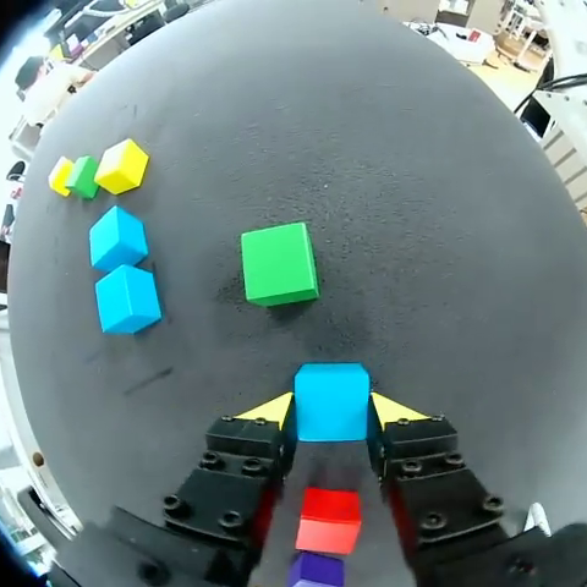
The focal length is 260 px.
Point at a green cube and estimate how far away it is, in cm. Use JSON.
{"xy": [279, 262], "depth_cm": 10.5}
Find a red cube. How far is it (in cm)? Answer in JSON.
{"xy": [328, 520], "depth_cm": 9.1}
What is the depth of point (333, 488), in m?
0.121
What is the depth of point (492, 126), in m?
0.149
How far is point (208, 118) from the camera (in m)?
0.151
